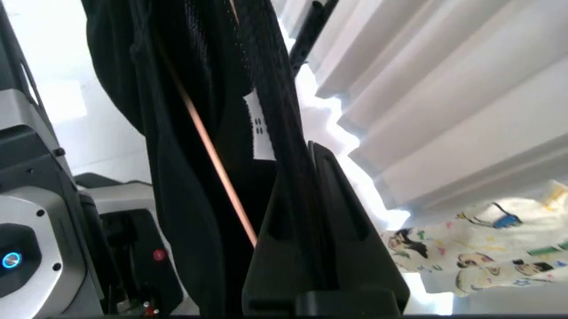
Estimate the distance between the camera and the surface at x=35, y=18. (Unit: meters)
1.120 metres
The surface at x=99, y=168 and the surface at x=69, y=239: which one is nearer to the camera?
The surface at x=69, y=239
How far is the surface at x=344, y=136 from me, looking through this camera, in meters?
1.329 metres
How far into the scene is the surface at x=474, y=129, counting from the camera, in meters?
0.809 metres
Tell me the distance from the viewpoint to the surface at x=143, y=275. (Unit: meters)
0.731 metres
The surface at x=529, y=143 — depth, in meters?
0.705 metres
Can you estimate how far the surface at x=99, y=168 is from the surface at x=529, y=143, in meters?
1.307 metres
For the log: distance between the surface at x=69, y=239 and the surface at x=474, y=129, in meters?
0.947 metres
